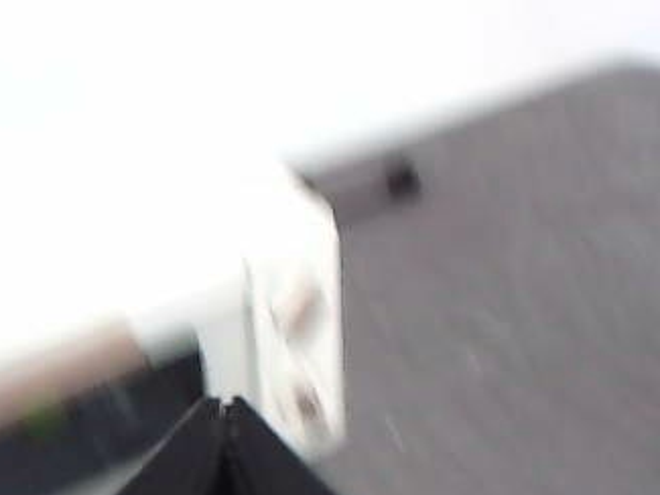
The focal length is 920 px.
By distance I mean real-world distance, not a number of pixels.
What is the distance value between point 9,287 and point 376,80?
0.60 metres

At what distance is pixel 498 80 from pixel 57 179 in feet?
2.16

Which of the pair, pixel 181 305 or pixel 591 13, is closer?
pixel 181 305

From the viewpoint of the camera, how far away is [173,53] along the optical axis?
86.9 centimetres

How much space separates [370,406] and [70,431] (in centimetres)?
26.5

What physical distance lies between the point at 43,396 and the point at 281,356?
17.0 centimetres

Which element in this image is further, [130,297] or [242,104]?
[242,104]

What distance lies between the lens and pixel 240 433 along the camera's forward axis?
11.6 centimetres

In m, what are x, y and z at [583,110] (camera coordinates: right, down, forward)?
(0.294, -0.161, 1.124)

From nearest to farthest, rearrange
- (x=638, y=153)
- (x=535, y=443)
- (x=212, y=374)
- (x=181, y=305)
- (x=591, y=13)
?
(x=181, y=305), (x=212, y=374), (x=535, y=443), (x=638, y=153), (x=591, y=13)

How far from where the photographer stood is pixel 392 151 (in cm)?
106.0

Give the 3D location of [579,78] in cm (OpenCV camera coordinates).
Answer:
(30.9, -21.2, 119.9)

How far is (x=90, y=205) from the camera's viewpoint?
589 millimetres

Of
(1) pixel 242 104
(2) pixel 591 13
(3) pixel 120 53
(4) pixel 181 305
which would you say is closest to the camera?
(4) pixel 181 305

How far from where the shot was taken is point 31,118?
32.15 inches

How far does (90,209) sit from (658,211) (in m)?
0.59

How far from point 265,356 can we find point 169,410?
2.76 inches

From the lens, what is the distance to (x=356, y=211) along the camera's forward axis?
95.6cm

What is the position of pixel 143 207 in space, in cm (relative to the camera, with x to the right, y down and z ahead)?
(-12.0, -2.6, 58.3)

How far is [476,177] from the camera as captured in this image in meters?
1.01

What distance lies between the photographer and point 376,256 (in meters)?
0.89

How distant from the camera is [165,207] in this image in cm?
58.2

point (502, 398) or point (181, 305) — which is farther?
point (502, 398)
